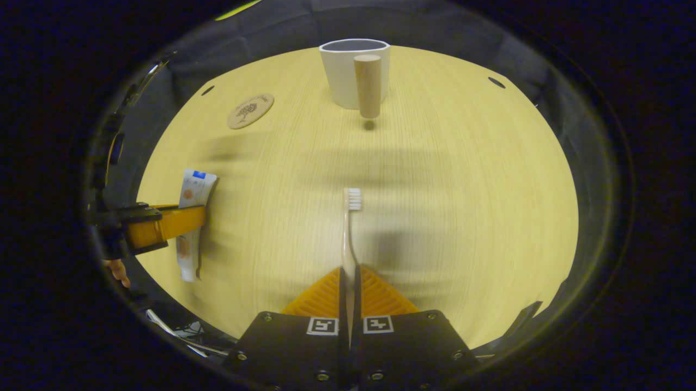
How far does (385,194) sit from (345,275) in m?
0.093

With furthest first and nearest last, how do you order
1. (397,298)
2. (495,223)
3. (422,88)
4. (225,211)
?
(422,88)
(225,211)
(495,223)
(397,298)

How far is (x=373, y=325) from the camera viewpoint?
0.200ft

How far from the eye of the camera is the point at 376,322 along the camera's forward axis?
64 millimetres

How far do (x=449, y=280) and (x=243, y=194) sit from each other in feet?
0.813

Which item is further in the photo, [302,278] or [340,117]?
[340,117]

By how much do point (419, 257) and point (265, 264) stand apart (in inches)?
6.03

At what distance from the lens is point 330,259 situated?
0.497ft

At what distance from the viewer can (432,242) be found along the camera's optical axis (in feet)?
0.479

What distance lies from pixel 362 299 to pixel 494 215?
0.559 ft

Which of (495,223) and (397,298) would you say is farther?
(495,223)

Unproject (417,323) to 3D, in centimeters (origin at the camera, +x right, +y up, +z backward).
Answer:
(3.4, -7.0, -5.8)

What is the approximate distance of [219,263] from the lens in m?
0.157

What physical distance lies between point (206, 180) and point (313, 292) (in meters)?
0.203

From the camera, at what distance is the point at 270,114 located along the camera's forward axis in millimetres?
218

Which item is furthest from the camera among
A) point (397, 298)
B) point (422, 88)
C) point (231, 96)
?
point (231, 96)

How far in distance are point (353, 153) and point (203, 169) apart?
0.236 m

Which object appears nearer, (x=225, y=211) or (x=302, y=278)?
(x=302, y=278)

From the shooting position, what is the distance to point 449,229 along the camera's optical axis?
5.79 inches

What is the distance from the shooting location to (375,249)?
0.493ft

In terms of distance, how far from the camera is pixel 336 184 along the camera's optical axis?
0.172 metres

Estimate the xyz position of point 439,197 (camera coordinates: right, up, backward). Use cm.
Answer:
(9.1, -0.2, -15.8)

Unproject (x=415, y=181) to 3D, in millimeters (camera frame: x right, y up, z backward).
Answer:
(67, 16, -165)
